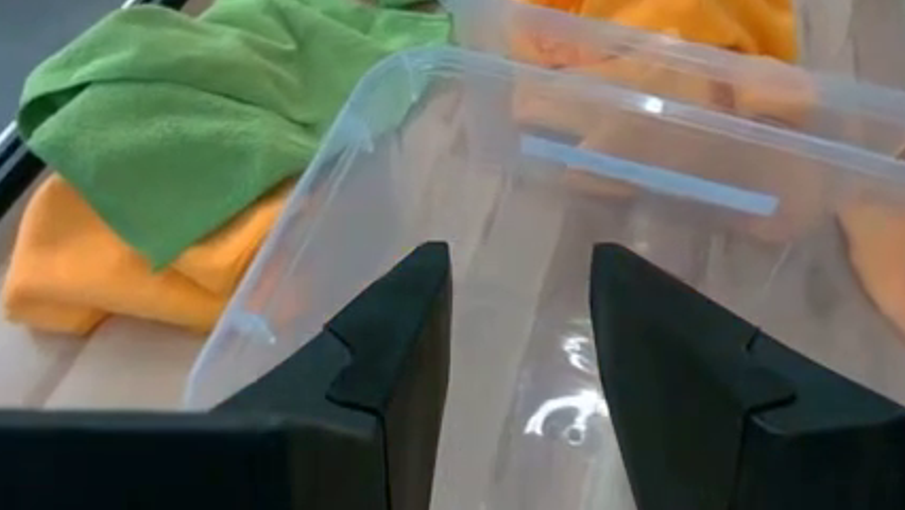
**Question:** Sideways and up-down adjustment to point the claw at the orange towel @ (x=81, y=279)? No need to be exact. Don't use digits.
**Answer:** two hundred four millimetres to the left, then one hundred nineteen millimetres down

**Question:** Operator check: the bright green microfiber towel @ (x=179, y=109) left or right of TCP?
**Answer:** left

